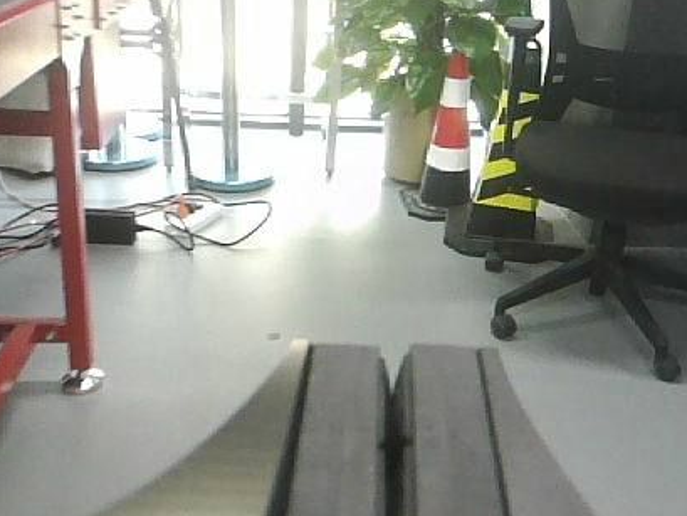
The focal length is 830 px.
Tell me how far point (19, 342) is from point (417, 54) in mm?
1560

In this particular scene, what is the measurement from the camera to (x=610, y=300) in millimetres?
2124

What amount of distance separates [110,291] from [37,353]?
0.31m

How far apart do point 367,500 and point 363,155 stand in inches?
122.11

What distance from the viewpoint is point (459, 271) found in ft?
7.33

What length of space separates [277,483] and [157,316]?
1905 millimetres

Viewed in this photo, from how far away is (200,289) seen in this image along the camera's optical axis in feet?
6.81

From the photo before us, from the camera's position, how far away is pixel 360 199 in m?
2.71

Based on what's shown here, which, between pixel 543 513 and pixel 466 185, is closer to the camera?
pixel 543 513

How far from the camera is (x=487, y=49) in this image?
2.39 m

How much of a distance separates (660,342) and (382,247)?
33.04 inches

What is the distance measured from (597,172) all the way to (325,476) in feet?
5.51

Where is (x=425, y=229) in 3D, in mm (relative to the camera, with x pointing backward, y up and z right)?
(-2506, 89, 253)

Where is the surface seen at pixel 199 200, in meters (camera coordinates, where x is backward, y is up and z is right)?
(-2.565, 0.179, -0.444)

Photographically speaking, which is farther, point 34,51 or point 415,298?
point 415,298

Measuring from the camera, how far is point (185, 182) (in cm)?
270.4

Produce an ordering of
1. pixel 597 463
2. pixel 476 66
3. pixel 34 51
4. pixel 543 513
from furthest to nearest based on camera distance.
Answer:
pixel 476 66, pixel 597 463, pixel 34 51, pixel 543 513

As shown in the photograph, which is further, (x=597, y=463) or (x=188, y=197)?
(x=188, y=197)

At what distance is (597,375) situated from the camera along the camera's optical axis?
5.851 ft

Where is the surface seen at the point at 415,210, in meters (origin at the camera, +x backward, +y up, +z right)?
(-2.595, 0.151, 0.230)

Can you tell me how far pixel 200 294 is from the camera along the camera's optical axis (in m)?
2.05

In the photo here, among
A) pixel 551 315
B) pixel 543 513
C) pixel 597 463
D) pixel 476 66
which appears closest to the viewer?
pixel 543 513

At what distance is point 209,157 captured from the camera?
2.96 metres
